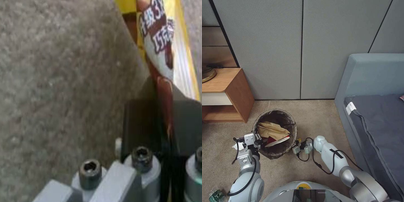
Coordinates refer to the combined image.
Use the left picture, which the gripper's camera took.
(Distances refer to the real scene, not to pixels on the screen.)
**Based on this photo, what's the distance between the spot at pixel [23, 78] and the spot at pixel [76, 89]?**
2.5 cm

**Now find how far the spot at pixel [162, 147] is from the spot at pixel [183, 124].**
1.5 cm

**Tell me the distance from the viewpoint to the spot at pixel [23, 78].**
11.6 cm

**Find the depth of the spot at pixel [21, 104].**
11.3 cm

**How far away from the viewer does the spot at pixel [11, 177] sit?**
10.6 cm

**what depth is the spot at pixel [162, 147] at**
10.2 cm

